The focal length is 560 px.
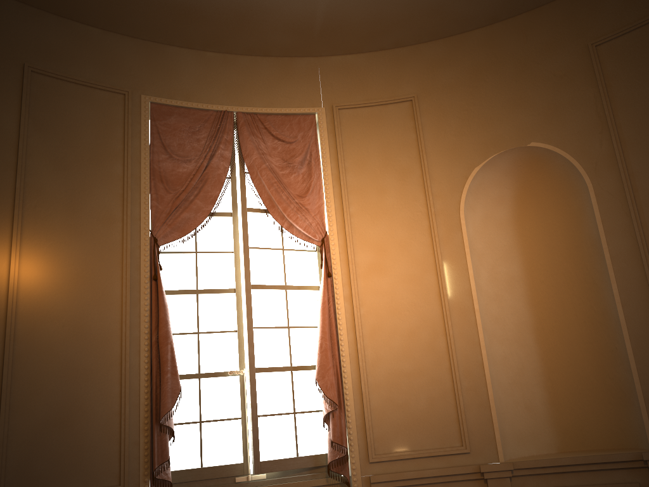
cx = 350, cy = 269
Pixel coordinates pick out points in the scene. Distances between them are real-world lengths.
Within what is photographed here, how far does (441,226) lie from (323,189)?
3.19 feet

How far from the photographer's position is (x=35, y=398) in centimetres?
330

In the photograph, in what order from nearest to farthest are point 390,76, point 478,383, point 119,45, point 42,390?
point 42,390, point 478,383, point 119,45, point 390,76

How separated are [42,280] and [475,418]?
2.98 meters

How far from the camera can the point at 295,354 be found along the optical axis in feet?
13.8

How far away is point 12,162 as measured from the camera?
11.8 feet

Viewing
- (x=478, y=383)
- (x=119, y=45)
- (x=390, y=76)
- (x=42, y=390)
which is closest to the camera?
(x=42, y=390)

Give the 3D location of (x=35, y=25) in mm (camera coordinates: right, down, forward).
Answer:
(-2201, -1701, 3923)

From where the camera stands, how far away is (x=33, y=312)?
342 cm

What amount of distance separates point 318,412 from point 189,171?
2.02 meters

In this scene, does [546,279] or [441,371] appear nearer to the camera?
[441,371]

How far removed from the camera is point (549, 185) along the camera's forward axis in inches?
176

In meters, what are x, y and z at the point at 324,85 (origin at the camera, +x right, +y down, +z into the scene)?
(-0.21, -1.54, 4.70)

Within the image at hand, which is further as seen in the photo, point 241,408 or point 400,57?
point 400,57

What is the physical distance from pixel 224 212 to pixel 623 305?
2.98 meters

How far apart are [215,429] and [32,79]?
2698 millimetres

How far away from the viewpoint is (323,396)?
3982 mm

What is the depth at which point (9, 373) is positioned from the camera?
324cm

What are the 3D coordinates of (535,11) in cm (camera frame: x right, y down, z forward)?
(147, -205, 447)

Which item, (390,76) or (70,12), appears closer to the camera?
(70,12)

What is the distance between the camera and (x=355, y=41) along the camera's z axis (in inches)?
183

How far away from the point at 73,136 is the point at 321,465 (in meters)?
2.88

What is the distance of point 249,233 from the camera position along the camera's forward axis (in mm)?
4332
